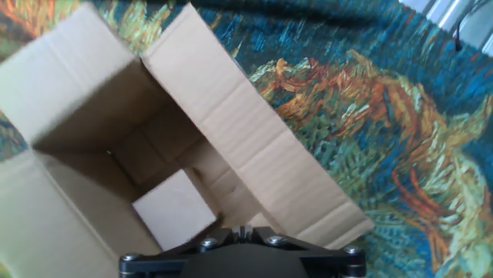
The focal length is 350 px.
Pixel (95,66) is 0.14 m above the tabletop.
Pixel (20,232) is 0.15 m above the tabletop.
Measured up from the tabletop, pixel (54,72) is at 0.14 m.
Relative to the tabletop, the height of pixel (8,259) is 0.16 m.
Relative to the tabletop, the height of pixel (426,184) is 0.00 m.
